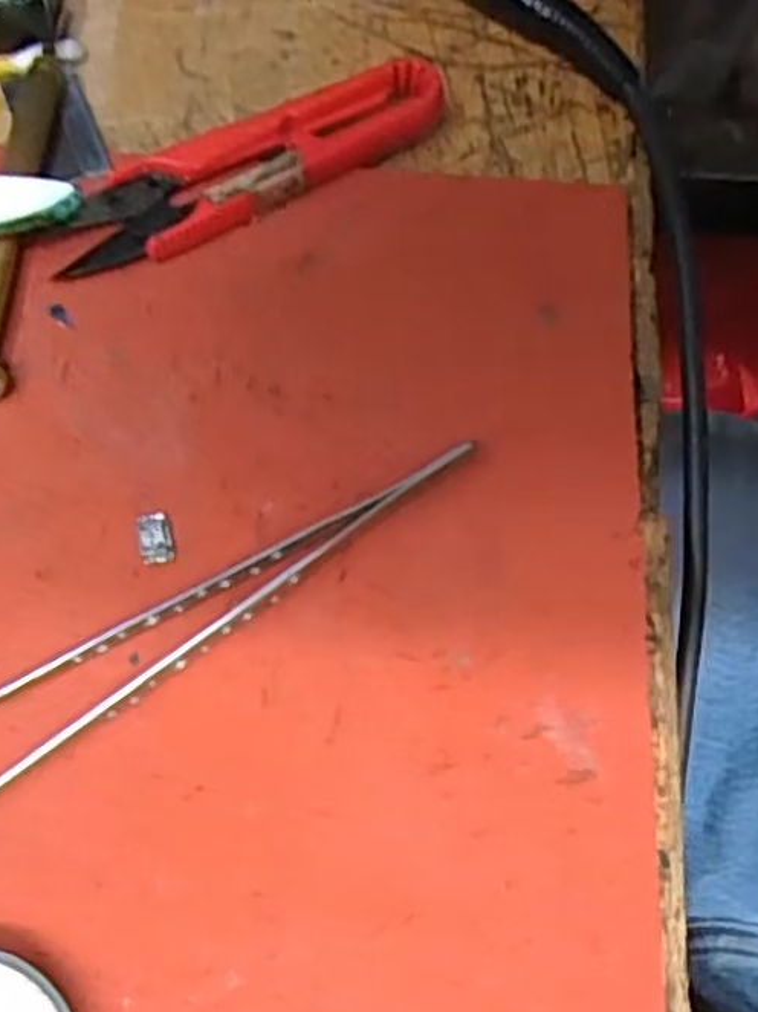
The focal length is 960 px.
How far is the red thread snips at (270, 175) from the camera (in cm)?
22.7
